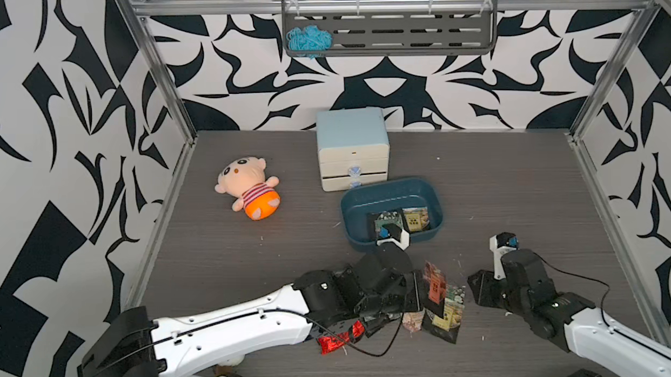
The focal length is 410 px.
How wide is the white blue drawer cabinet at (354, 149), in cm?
16.6
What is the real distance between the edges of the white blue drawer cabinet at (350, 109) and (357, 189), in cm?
20.5
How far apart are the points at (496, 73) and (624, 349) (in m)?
0.78
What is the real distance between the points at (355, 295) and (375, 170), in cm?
52.1
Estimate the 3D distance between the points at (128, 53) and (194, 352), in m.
0.84
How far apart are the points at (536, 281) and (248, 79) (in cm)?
87.3
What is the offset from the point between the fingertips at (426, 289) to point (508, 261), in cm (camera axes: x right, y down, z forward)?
13.0, -6.4, -5.7
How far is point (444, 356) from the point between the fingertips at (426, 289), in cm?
18.7
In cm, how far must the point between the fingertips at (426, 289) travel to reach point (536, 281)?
18.9
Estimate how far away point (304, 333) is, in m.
0.51
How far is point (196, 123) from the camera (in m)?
1.24
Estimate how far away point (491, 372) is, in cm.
81.4
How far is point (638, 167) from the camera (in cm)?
99.3
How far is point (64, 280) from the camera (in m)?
0.75
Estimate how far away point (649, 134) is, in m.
0.96
